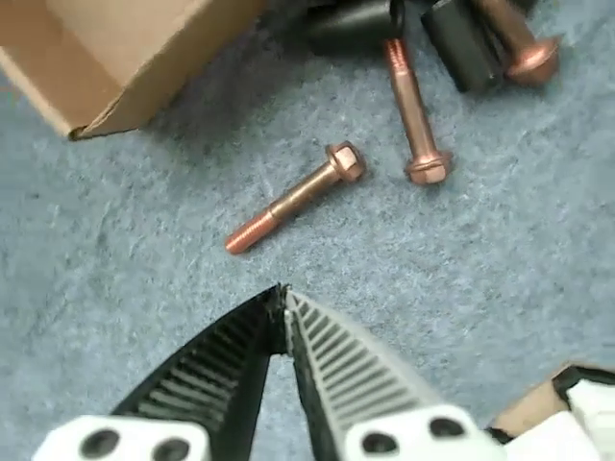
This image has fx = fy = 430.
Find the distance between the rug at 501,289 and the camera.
0.199 meters
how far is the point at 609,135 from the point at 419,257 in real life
0.089 meters
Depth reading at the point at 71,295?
0.228 meters
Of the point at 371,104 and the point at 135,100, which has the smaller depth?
the point at 135,100
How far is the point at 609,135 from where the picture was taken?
0.173 meters
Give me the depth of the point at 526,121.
0.175 meters
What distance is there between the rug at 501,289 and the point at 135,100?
0.172 meters
